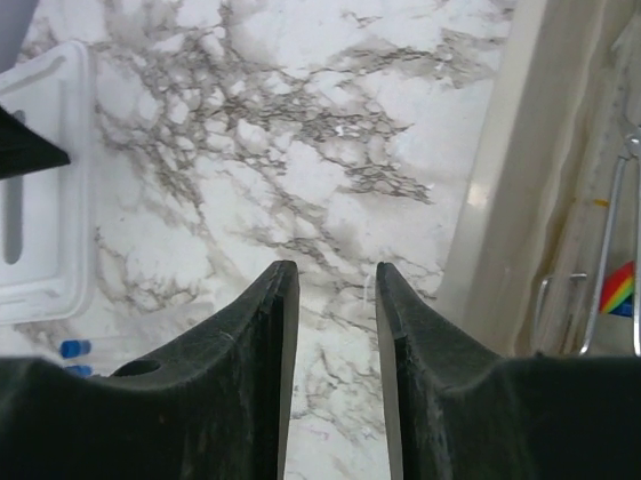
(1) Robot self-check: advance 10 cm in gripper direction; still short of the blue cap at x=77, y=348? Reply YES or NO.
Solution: NO
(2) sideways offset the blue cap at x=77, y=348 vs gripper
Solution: 19.5 cm to the left
